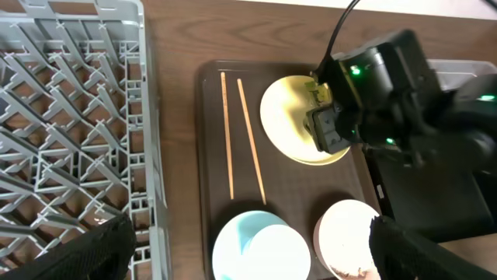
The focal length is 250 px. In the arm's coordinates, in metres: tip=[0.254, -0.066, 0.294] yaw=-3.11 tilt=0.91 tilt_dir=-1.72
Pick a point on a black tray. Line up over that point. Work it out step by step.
Black tray: at (304, 187)
Going straight down, the gripper lands at: (202, 250)
Error right in the picture ≈ 0.164 m
Error up in the picture ≈ 0.100 m
Picture right, in the arm's axes = (cos(yaw), sin(yaw)) = (cos(-3.11), sin(-3.11)) = (-1.000, -0.032)
Picture up, in the arm's axes = (-sin(yaw), cos(yaw)) = (0.032, -1.000)
Move = error right * picture right + error up * picture up = 0.164 * (-1.000, -0.032) + 0.100 * (0.032, -1.000) = (-0.161, -0.105) m
Goal = tip + move = (0.254, -0.066) + (-0.161, -0.105) = (0.093, -0.171) m
Length of the move = sqrt((-0.161)^2 + (-0.105)^2) = 0.192 m
Lined up before moving (within 0.02 m)? 0.192 >= 0.02, so no
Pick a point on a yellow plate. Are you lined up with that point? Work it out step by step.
Yellow plate: at (287, 100)
Going straight down, the gripper lands at: (202, 250)
Error right in the picture ≈ 0.140 m
Error up in the picture ≈ 0.267 m
Picture right, in the arm's axes = (cos(yaw), sin(yaw)) = (cos(-3.11), sin(-3.11)) = (-1.000, -0.032)
Picture up, in the arm's axes = (-sin(yaw), cos(yaw)) = (0.032, -1.000)
Move = error right * picture right + error up * picture up = 0.140 * (-1.000, -0.032) + 0.267 * (0.032, -1.000) = (-0.131, -0.271) m
Goal = tip + move = (0.254, -0.066) + (-0.131, -0.271) = (0.123, -0.337) m
Length of the move = sqrt((-0.131)^2 + (-0.271)^2) = 0.301 m
Lined up (within 0.02 m)? 0.301 >= 0.02, so no
